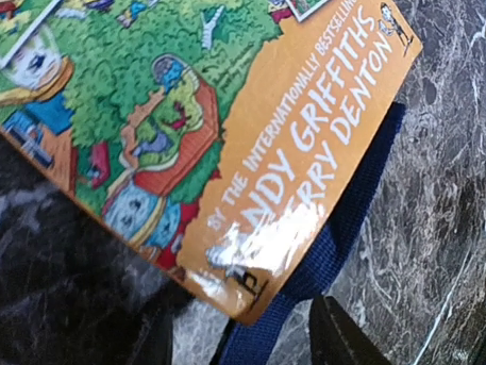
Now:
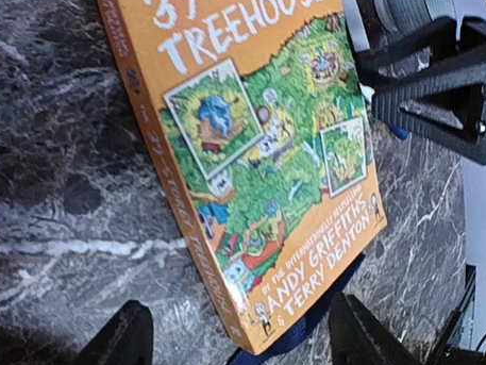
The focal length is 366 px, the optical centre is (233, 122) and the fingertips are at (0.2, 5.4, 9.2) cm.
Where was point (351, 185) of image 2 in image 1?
out of view
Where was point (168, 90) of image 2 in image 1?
out of view
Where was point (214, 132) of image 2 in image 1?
out of view
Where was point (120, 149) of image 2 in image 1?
out of view
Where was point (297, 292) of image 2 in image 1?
[289, 204]
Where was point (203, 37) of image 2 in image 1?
out of view
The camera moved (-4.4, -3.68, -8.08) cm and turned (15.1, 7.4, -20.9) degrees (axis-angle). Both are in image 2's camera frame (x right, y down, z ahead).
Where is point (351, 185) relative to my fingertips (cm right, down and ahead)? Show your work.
In image 1: out of view, so can't triangulate
Depth by eye ~ 21.0 cm
Right of the camera ~ 7.1 cm
Down from the camera ~ 3.8 cm
Offset = (right, down, depth) - fingertips = (7.1, 3.8, 21.0) - (0.2, 5.4, 9.2) = (6.9, -1.6, 11.8) cm
Is that point where the fingertips would close? no
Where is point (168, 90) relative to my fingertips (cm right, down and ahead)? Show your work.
In image 1: out of view, so can't triangulate
Depth by eye ~ 14.1 cm
Right of the camera = (x - centre x) * depth / focal length = (168 - 233) * 14.1 / 366 = -2.5 cm
Down from the camera = (y - centre y) * depth / focal length = (90 - 122) * 14.1 / 366 = -1.2 cm
Offset = (right, down, depth) - fingertips = (-2.5, -1.2, 14.1) - (0.2, 5.4, 9.2) = (-2.7, -6.6, 4.9) cm
Is that point where the fingertips would close? no
